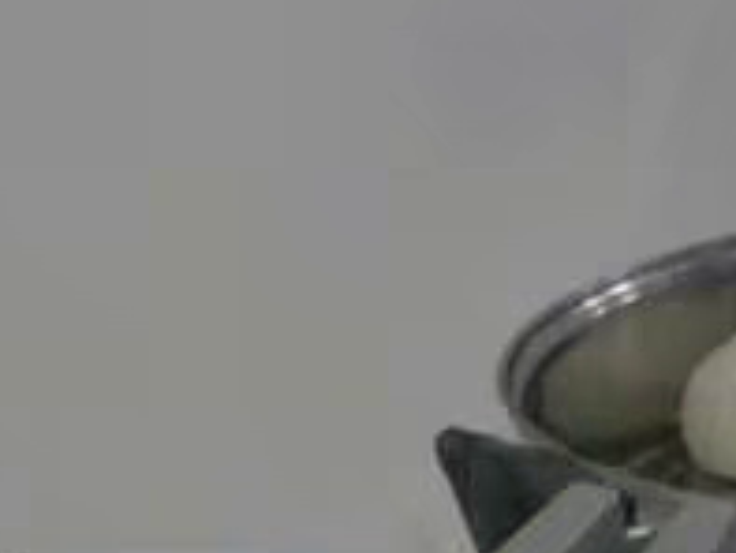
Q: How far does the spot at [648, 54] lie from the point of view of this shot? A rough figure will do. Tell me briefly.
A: 70 cm.
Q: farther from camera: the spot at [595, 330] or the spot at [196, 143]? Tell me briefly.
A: The spot at [196, 143] is deeper.
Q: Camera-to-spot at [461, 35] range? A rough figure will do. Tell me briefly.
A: Roughly 69 cm.
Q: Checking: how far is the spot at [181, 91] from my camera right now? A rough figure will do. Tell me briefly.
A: Roughly 69 cm.
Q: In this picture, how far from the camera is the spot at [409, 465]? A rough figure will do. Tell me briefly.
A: 75 cm or so.
